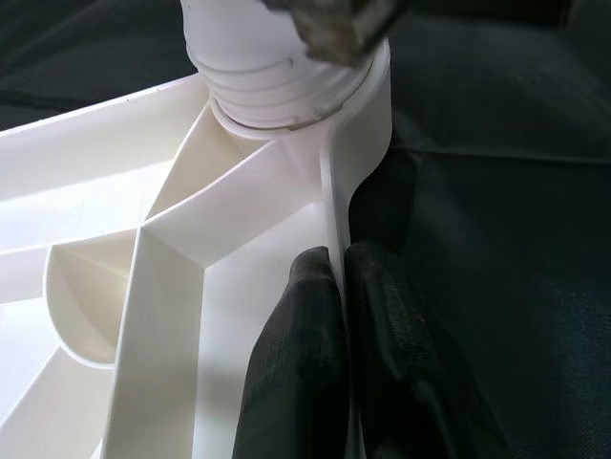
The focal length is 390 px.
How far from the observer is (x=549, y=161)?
12.6 centimetres

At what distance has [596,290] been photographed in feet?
0.344

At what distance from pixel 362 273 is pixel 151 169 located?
0.143 m

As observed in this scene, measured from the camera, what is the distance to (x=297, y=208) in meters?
0.138

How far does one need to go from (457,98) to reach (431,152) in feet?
0.087

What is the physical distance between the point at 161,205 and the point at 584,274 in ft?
0.424

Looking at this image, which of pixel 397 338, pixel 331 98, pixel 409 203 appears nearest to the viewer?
pixel 397 338

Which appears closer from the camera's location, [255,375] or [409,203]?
[255,375]

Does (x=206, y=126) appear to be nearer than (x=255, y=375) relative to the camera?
No

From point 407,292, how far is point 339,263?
0.70 inches

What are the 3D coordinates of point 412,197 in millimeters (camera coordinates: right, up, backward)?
(37, 11, -138)

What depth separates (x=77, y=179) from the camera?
0.195 m

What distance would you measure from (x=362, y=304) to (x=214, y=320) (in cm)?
8.2

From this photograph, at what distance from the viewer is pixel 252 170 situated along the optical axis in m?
0.120

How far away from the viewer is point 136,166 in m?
0.186

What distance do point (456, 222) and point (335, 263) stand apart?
0.062 m

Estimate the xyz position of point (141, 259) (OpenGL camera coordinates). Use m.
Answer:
(-0.052, -0.010, -0.122)

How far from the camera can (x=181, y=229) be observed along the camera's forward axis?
13.0cm

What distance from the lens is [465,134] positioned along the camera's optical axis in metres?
0.141

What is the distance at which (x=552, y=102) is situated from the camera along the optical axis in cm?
13.6

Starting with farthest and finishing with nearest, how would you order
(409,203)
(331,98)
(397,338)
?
(409,203) → (331,98) → (397,338)

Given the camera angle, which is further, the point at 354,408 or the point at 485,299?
the point at 485,299

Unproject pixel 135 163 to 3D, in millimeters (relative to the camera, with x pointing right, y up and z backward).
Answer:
(-83, 31, -185)
